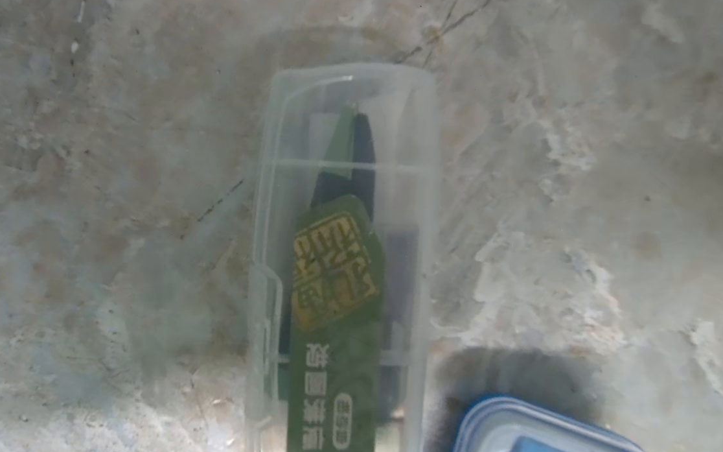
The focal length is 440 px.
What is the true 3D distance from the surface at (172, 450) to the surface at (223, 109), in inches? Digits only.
3.5
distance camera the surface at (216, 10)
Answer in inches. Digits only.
4.3
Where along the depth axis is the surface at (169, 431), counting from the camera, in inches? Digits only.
4.6
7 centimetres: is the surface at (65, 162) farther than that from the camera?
Yes
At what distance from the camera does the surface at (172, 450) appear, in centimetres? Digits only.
11.6
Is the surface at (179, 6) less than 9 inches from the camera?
Yes
